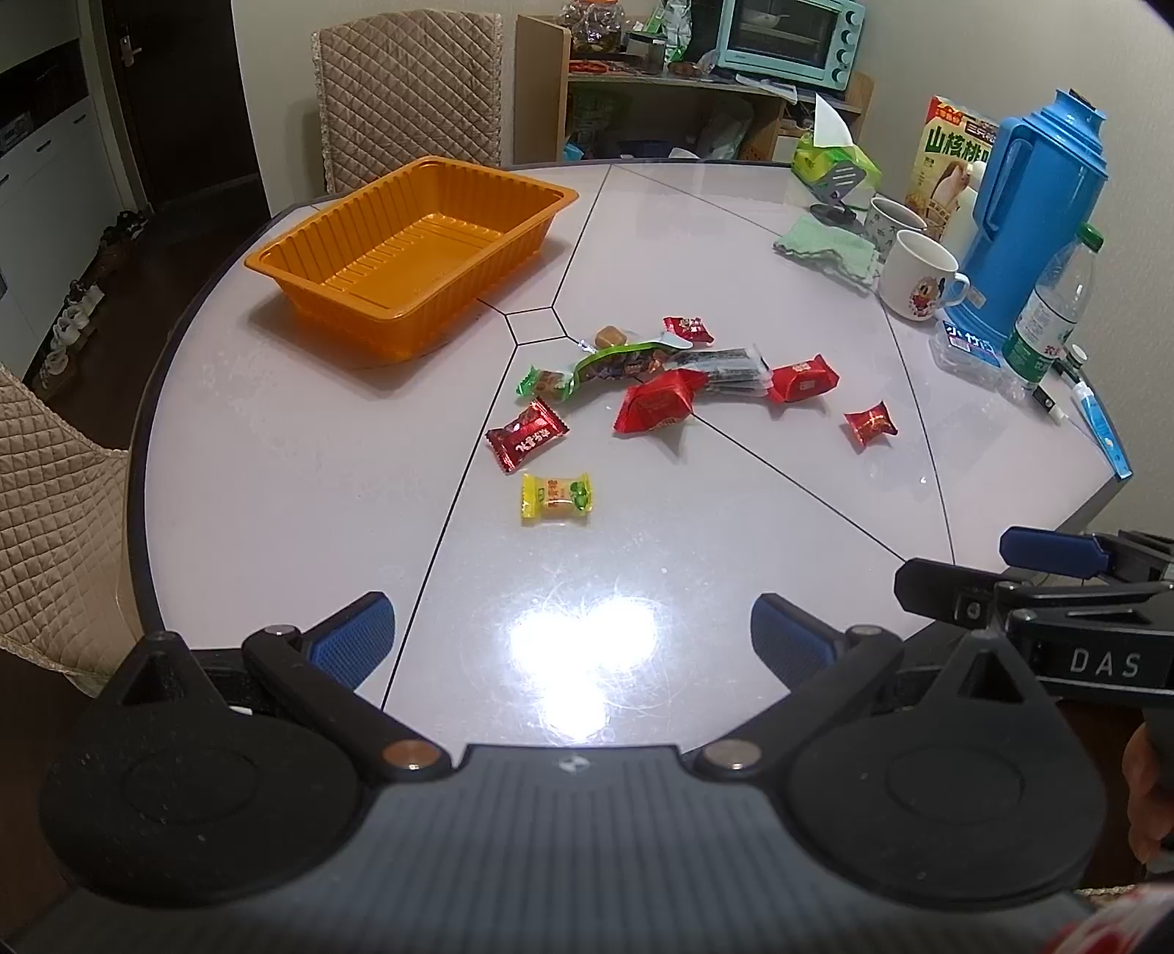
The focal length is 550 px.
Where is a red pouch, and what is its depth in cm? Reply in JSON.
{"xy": [797, 382], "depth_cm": 42.2}
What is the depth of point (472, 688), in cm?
28.8
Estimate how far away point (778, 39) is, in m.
1.048
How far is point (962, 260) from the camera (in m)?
0.577
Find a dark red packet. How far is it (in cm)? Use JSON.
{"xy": [511, 442], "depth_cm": 38.0}
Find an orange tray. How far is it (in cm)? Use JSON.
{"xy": [385, 266], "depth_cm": 52.6}
